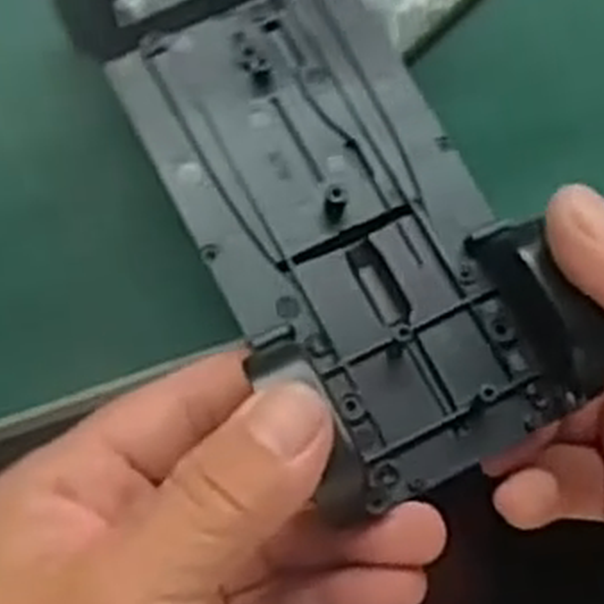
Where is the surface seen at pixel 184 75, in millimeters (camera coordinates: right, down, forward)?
(-29, -57, 282)

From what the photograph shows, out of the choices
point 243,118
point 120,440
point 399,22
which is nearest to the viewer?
point 120,440

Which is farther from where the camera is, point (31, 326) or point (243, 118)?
point (31, 326)

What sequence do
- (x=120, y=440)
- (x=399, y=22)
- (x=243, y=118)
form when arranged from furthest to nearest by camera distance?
(x=399, y=22)
(x=243, y=118)
(x=120, y=440)

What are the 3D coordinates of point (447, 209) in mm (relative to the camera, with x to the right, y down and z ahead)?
(35, -22, 275)

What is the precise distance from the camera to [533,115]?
0.34m

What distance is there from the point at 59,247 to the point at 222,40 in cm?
8.8

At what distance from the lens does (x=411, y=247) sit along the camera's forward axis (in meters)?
0.27

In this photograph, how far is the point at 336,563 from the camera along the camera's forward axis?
25.8 cm

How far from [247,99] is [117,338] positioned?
3.68 inches

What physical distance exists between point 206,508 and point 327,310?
6.5 cm

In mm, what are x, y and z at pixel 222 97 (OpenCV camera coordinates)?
(-20, -51, 282)

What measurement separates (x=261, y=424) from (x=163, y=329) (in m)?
0.12

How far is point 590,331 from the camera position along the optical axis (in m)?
0.25

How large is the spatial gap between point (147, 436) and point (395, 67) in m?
0.11

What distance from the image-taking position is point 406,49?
0.33m

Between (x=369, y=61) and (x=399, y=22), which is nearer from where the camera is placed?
(x=369, y=61)

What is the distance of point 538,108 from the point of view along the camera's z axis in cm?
34.4

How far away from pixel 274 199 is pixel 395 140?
0.03 metres

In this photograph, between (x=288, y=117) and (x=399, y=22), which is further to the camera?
(x=399, y=22)

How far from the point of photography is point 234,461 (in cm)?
22.3

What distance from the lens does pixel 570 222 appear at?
0.800 feet

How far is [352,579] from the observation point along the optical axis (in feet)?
0.84
